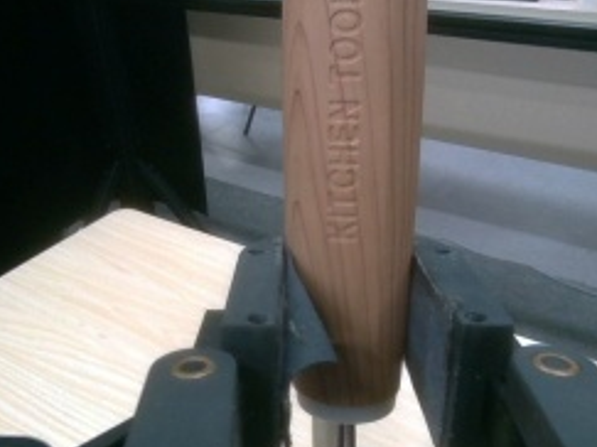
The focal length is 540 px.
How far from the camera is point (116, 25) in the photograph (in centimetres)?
132.8

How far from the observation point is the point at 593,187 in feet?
7.909

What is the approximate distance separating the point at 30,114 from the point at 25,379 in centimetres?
90.8

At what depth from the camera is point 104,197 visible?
4.801 feet

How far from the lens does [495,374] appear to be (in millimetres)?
75

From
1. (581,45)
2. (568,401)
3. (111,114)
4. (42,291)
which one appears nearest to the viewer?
(568,401)

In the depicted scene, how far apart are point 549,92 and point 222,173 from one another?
126.7 centimetres

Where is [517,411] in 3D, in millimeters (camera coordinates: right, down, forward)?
(29, 25, 69)

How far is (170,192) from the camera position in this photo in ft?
5.107

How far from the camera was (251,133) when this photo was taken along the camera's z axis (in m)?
2.587

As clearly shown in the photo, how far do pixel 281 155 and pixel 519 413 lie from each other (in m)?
2.336

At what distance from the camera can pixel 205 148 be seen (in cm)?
245.9

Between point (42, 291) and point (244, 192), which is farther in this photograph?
point (244, 192)

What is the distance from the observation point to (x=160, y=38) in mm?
1395

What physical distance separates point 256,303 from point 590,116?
1.789 metres

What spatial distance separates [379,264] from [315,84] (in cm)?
3.2

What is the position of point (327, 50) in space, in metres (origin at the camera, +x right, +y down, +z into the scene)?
(0.005, -0.027, 0.085)

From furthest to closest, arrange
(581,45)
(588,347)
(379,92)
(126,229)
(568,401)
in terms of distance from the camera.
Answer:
(588,347) > (581,45) > (126,229) > (379,92) > (568,401)

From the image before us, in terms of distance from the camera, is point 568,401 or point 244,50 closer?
point 568,401

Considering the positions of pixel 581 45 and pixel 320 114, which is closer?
pixel 320 114

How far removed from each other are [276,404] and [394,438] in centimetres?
38.8

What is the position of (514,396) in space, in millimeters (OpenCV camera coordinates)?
(29, 23, 70)

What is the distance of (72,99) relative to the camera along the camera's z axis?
1306 mm
